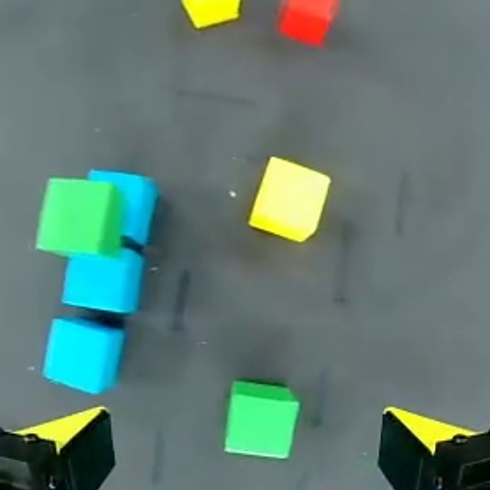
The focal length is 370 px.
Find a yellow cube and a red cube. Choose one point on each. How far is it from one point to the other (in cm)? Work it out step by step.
Yellow cube: at (293, 191), depth ≈ 17.4 cm
Red cube: at (309, 6), depth ≈ 18.5 cm
Difference across the image ≈ 13.1 cm
Depth difference = 18.5 - 17.4 = 1.1 cm
Straight-line distance = √(difference across the image² + depth difference²) = √(13.1² + 1.1²) = 13.1 cm
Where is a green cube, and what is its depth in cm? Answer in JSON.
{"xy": [261, 409], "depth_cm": 16.5}
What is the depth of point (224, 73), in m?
0.206
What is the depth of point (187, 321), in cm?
19.5
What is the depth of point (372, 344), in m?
0.204
